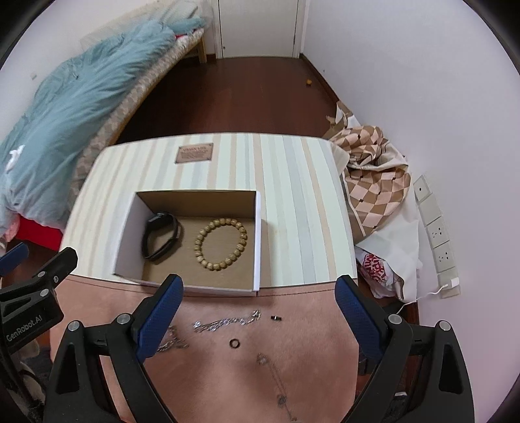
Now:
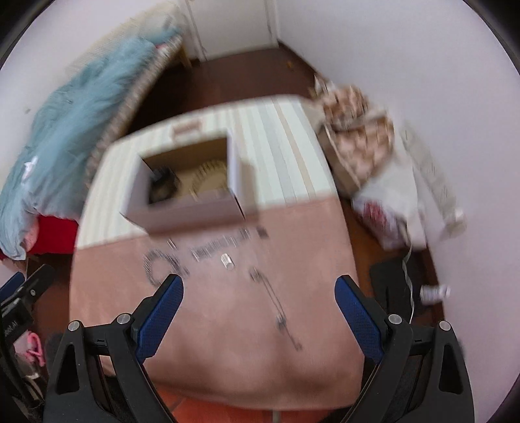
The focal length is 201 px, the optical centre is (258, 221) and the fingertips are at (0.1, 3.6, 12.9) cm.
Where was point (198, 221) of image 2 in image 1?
[203, 293]
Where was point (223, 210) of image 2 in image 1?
[238, 293]
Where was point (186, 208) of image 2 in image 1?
[191, 283]
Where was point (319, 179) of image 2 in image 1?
[344, 260]
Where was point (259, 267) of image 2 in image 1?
[267, 352]
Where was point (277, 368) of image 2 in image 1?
out of view
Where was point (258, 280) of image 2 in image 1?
[264, 364]
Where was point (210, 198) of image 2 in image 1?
[222, 281]
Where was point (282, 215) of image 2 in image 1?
[299, 299]
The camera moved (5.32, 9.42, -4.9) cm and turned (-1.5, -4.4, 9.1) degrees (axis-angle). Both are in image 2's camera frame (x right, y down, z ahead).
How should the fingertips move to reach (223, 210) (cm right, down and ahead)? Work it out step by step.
In image 1: (238, 293)
Lens distortion: small
Corrected for the turn = (238, 293) rotated by (1.5, 4.4, -9.1) degrees = (265, 288)
Shift in y = 288 - 210 = 78 px
Pixels from centre = 288 - 221 = 67 px
Depth = (focal length * move down - pixels from centre * move ahead) / shift = (201 * 9.42 - 67 * (-4.9)) / 78 = (1893.42 - (-328.3)) / 78 = 2221.72 / 78 = 28.5 cm
Right of the camera = (x - centre x) * depth / focal length = (223 - 258) * 28.5 / 201 = -5.0 cm
Down from the camera = (y - centre y) * depth / focal length = (210 - 221) * 28.5 / 201 = -1.6 cm
From the fingertips = (right, down, depth) - fingertips = (-5.0, -1.6, 28.5) - (0.1, 3.6, 12.9) = (-5.1, -5.2, 15.6) cm
If I closed now, would that point be between the fingertips? no
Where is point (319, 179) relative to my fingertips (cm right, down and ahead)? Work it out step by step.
In image 1: (344, 260)
Lens distortion: small
Corrected for the turn = (344, 260) rotated by (1.5, 4.4, -9.1) degrees = (367, 240)
Shift in y = 240 - 179 = 61 px
Pixels from centre = 240 - 221 = 19 px
Depth = (focal length * move down - pixels from centre * move ahead) / shift = (201 * 9.42 - 19 * (-4.9)) / 61 = (1893.42 - (-93.1)) / 61 = 1986.52 / 61 = 32.6 cm
Right of the camera: about 10.4 cm
Down from the camera: about -7.1 cm
From the fingertips = (right, down, depth) - fingertips = (10.4, -7.1, 32.6) - (0.1, 3.6, 12.9) = (10.3, -10.7, 19.7) cm
If I closed now, would that point be between the fingertips? no
